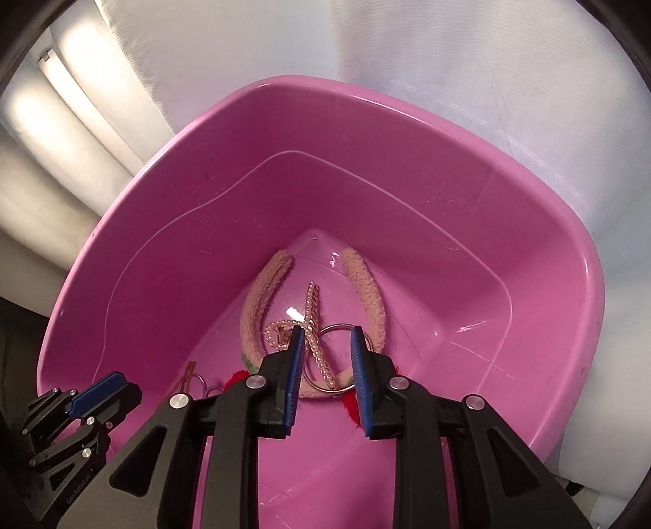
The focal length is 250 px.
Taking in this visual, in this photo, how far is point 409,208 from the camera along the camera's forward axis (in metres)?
0.15

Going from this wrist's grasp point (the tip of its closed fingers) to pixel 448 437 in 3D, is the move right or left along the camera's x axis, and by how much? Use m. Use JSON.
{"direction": "right", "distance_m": 0.040}

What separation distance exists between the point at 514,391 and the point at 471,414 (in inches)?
1.59

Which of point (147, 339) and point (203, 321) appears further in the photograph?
point (203, 321)

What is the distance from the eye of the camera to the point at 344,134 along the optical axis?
13.9cm

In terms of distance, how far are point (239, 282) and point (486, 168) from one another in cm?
24.5

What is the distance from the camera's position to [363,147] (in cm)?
13.7

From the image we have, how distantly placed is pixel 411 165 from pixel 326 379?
0.19 metres

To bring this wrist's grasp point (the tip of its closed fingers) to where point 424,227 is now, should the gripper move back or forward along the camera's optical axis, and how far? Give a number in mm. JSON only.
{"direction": "forward", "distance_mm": 26}

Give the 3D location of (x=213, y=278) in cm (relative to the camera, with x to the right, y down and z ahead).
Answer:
(-11.1, 0.2, 22.7)

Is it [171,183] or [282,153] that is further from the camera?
[282,153]

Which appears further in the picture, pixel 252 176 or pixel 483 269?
pixel 252 176

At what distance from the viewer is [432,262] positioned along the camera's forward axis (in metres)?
0.18

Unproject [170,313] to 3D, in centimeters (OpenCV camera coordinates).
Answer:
(-14.8, 3.4, 20.2)

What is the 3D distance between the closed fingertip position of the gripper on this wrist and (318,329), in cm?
12.5

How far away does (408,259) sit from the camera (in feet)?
0.66

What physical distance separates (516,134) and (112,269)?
253 millimetres

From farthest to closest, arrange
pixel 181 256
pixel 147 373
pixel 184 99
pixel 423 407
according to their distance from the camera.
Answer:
pixel 147 373 → pixel 181 256 → pixel 184 99 → pixel 423 407

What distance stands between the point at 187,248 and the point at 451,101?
20.8 centimetres

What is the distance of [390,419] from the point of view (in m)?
0.07

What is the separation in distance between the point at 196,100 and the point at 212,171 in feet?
0.19

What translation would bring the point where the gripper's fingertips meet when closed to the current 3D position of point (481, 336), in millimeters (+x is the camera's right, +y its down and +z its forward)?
(104, 4, 16)

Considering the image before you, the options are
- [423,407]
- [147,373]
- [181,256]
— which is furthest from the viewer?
[147,373]

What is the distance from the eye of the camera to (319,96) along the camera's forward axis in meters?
0.12

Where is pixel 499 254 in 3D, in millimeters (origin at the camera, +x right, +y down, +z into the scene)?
(96, -13, 116)

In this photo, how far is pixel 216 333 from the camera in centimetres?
26.5

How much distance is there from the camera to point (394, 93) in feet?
0.36
